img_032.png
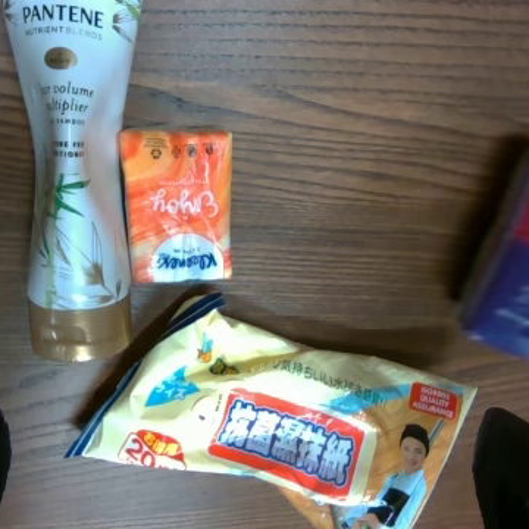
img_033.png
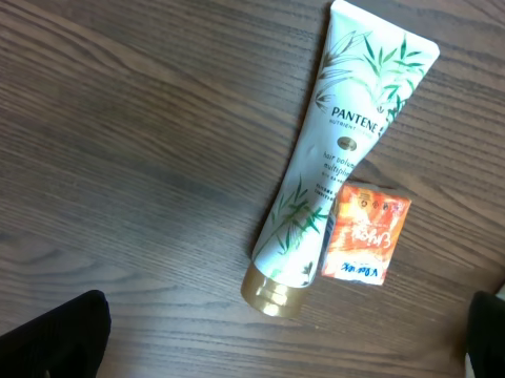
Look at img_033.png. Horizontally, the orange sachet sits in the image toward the right.
